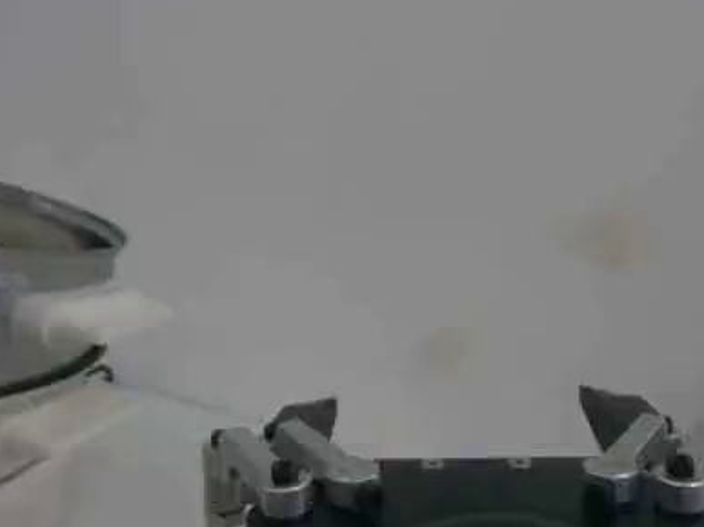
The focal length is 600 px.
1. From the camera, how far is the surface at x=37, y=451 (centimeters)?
31.1 cm
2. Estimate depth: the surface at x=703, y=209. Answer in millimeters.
613 mm
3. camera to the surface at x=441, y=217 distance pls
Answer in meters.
0.654 m
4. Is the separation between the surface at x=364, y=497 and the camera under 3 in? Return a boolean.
false
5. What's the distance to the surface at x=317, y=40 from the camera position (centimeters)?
65.1 cm
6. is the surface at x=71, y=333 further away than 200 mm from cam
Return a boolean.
true
